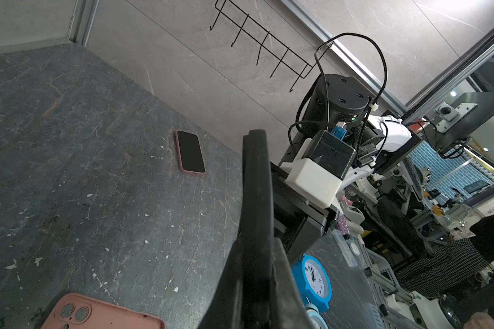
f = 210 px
the phone at pixel (186, 140) grasp width: 2.8 inches
larger camera distance the pink case at pixel (103, 315) or the phone at pixel (186, 140): The phone
